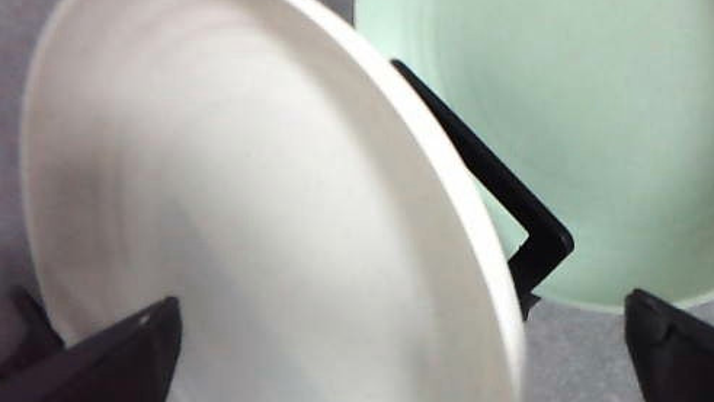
fingertip line-up move for the pale green plate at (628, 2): right 0.08 m; up 0.05 m
camera range to the pale green plate: 0.24 m
